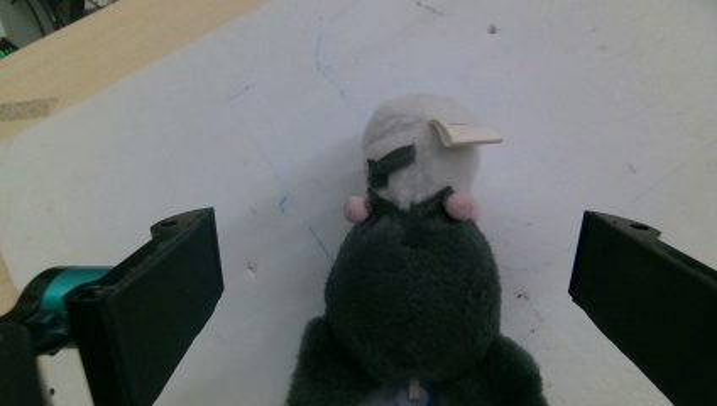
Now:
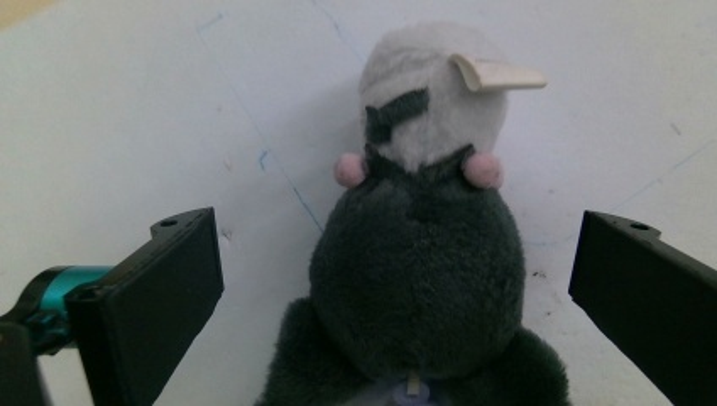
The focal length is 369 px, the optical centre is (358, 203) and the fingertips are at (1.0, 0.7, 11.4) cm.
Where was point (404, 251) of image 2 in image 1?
[400, 271]
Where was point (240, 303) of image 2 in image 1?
[265, 327]
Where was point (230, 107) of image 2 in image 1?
[256, 161]
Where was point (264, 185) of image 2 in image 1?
[284, 225]
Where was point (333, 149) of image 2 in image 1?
[342, 194]
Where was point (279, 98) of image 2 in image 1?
[296, 153]
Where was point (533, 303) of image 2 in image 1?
[519, 322]
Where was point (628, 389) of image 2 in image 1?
[608, 399]
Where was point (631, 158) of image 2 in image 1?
[596, 194]
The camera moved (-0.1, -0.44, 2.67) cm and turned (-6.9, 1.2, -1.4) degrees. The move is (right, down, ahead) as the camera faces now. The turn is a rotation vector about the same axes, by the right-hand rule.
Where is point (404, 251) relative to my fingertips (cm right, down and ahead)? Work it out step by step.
Same point in image 1: (400, 271)
Lens distortion: small
Without the rotation = (400, 271) rotated by (6.9, -1.2, 1.4) degrees = (391, 227)
Parallax in y = 227 − 251 = -24 px
Pixels from centre = 227 − 203 = 24 px
Depth = (focal length × move down − pixels from centre × move ahead) / parallax = (369 × (-0.44) − 24 × 2.67) / (-24) = (-162.36 − 64.08) / (-24) = -226.44 / (-24) = 9.4 cm
Right of the camera = (x − centre x) × depth / focal length = (404 − 358) × 9.4 / 369 = 1.2 cm
Down from the camera = (y − centre y) × depth / focal length = (251 − 203) × 9.4 / 369 = 1.2 cm
From the fingertips = (right, down, depth) − fingertips = (1.2, 1.2, 9.4) − (1.0, 0.7, 11.4) = (0.2, 0.5, -2.0) cm
Between the fingers? yes
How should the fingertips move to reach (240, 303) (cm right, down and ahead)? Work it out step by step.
Same point in image 1: (265, 327)
Lens distortion: small
Without the rotation = (265, 327) rotated by (6.9, -1.2, 1.4) degrees = (257, 277)
Parallax in y = 277 − 303 = -26 px
Pixels from centre = 277 − 203 = 74 px
Depth = (focal length × move down − pixels from centre × move ahead) / parallax = (369 × (-0.44) − 74 × 2.67) / (-26) = (-162.36 − 197.58) / (-26) = -359.94 / (-26) = 13.8 cm
Right of the camera = (x − centre x) × depth / focal length = (240 − 358) × 13.8 / 369 = -4.4 cm
Down from the camera = (y − centre y) × depth / focal length = (303 − 203) × 13.8 / 369 = 3.7 cm
From the fingertips = (right, down, depth) − fingertips = (-4.4, 3.7, 13.8) − (1.0, 0.7, 11.4) = (-5.4, 3.0, 2.4) cm
Between the fingers? no
